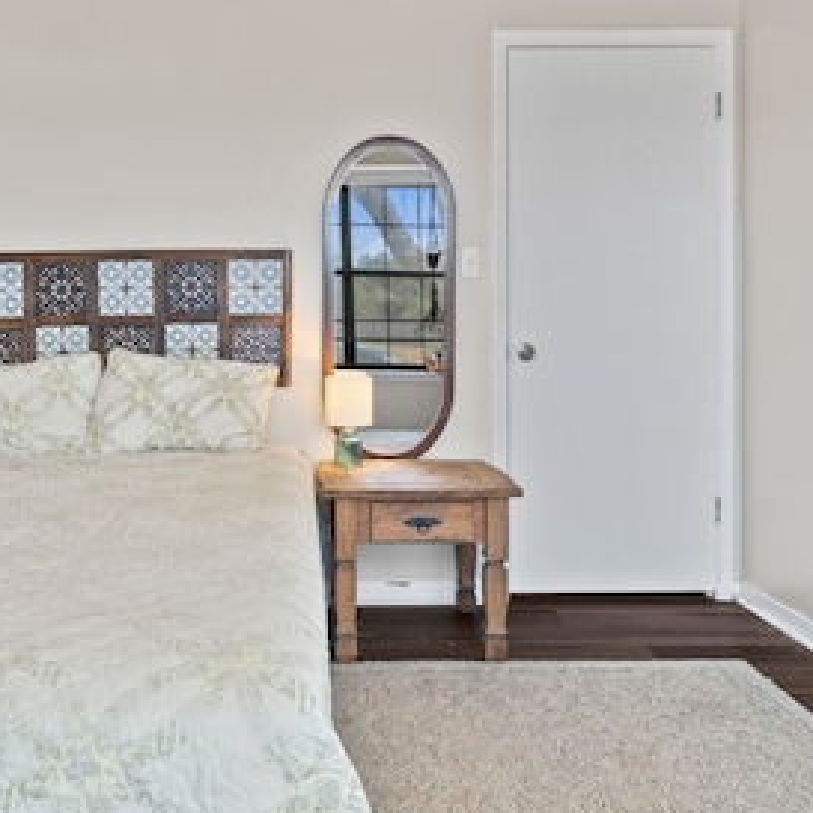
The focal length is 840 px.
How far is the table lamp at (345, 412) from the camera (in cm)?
296.7
